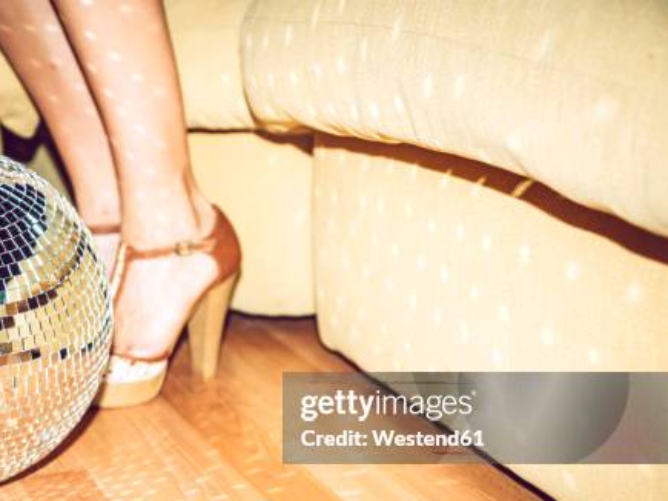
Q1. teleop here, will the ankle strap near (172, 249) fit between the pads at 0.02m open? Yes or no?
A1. yes

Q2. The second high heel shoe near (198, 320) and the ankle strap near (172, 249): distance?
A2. ~0.10m

